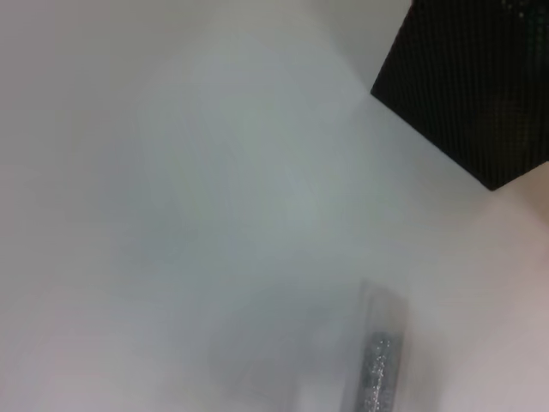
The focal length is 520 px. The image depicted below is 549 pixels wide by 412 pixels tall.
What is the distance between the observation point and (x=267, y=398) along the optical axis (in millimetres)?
209

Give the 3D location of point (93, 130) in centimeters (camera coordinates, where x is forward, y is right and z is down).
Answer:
(23.1, -8.2, -3.4)

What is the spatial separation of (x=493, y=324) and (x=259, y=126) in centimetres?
13.1

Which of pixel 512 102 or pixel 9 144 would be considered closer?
pixel 512 102

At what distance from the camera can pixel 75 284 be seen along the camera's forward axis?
216 mm

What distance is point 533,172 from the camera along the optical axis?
23.4cm

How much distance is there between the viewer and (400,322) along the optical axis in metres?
0.217

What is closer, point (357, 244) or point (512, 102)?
point (512, 102)

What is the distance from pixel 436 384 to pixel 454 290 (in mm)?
39

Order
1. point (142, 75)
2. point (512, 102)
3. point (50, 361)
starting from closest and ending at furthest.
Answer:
1. point (512, 102)
2. point (50, 361)
3. point (142, 75)

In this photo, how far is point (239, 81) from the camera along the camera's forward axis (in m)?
0.239

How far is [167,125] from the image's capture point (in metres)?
0.233

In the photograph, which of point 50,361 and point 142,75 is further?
point 142,75

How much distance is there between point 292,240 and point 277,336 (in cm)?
4.0

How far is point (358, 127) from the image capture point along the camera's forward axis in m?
0.236

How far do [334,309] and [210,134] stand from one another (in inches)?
3.71

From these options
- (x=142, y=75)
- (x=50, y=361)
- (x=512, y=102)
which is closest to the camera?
(x=512, y=102)

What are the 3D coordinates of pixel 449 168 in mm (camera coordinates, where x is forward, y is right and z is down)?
(233, 76, -17)

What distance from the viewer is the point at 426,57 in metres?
0.188

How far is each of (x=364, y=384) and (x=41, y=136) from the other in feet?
0.567

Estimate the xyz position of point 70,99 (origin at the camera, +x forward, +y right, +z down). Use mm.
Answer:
(234, -94, -48)

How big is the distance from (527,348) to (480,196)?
0.066m

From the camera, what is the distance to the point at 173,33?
0.243m
